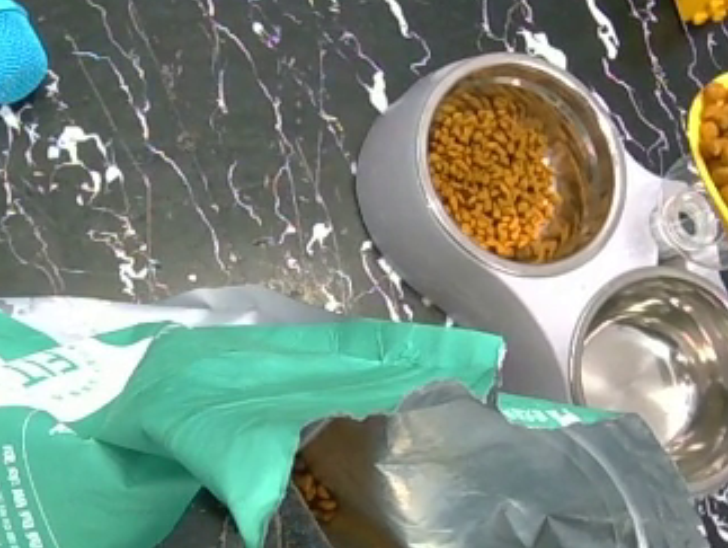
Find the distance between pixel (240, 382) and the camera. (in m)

I'd estimate 0.155 meters.

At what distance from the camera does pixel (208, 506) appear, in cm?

Close to 12.0 centimeters.

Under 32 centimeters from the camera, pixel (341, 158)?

no

